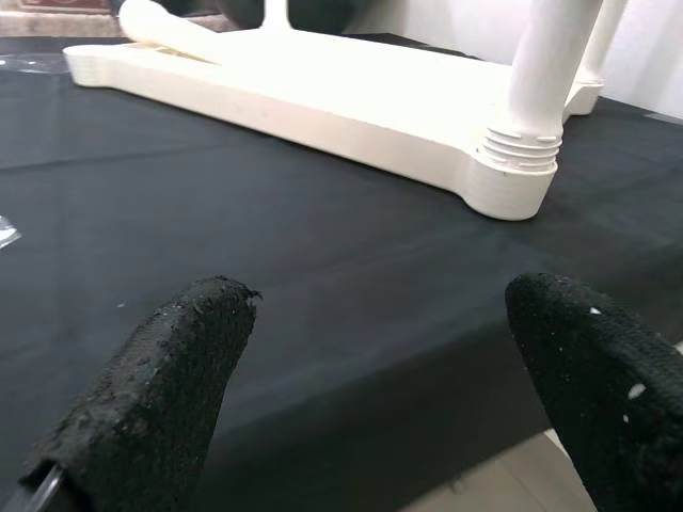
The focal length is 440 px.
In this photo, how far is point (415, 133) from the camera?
0.340 m

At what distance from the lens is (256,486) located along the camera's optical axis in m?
0.180

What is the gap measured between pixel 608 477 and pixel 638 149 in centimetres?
50.7

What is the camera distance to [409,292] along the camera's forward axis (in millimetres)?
233

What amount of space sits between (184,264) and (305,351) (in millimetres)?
93

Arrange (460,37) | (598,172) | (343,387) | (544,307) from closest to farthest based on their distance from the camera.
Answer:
(544,307) → (343,387) → (598,172) → (460,37)

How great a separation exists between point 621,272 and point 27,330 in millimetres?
318

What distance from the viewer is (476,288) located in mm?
241

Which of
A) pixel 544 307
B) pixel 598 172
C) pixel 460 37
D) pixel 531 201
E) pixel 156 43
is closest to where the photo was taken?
pixel 544 307

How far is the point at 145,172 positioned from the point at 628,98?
69.7cm

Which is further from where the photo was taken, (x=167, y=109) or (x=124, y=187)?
(x=167, y=109)

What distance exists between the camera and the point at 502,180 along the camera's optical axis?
0.297 meters

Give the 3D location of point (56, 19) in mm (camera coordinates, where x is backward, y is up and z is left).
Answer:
(-980, 535, 648)

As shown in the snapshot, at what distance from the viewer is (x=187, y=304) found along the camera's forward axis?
7.8 centimetres

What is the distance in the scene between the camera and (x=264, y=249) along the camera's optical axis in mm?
257

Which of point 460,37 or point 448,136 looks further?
point 460,37

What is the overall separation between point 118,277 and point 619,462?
0.741ft

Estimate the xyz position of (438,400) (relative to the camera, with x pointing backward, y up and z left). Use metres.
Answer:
(-0.220, -0.072, -0.047)

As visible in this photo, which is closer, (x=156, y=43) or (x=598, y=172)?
(x=598, y=172)

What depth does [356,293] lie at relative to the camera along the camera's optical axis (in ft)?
0.754

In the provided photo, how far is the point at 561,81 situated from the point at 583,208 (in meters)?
0.102

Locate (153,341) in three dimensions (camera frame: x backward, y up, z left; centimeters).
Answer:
(-6.7, -1.3, 3.0)

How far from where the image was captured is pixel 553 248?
0.278 meters
